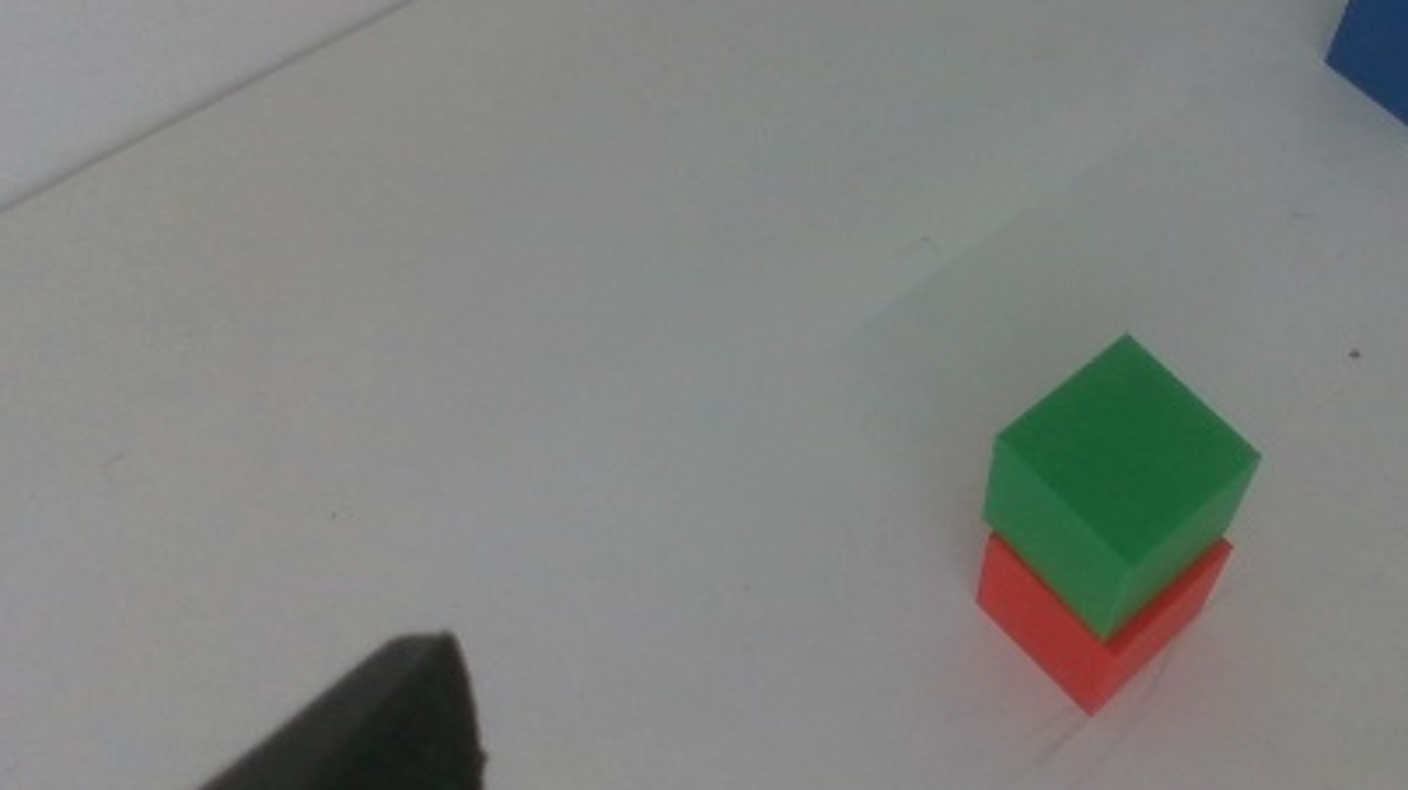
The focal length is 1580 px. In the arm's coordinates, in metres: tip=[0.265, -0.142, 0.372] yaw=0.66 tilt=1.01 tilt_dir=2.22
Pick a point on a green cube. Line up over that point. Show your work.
Green cube: at (1123, 466)
Where the gripper would land: below the image
Error right in the image: about 0.049 m
Error up in the image: about 0.163 m
Image right, in the arm's axes = (cos(yaw), sin(yaw)) = (cos(0.66), sin(0.66)) = (0.790, 0.613)
Image up, in the arm's axes = (-sin(yaw), cos(yaw)) = (-0.613, 0.790)
Move = error right * image right + error up * image up = 0.049 * (0.790, 0.613) + 0.163 * (-0.613, 0.790) = (-0.061, 0.159) m
New position = tip + move = (0.265, -0.142) + (-0.061, 0.159) = (0.204, 0.017) m
Distance to move = sqrt((-0.061)^2 + 0.159^2) = 0.170 m
Lined up to begin with (within 0.02 m)? 0.170 >= 0.02, so no
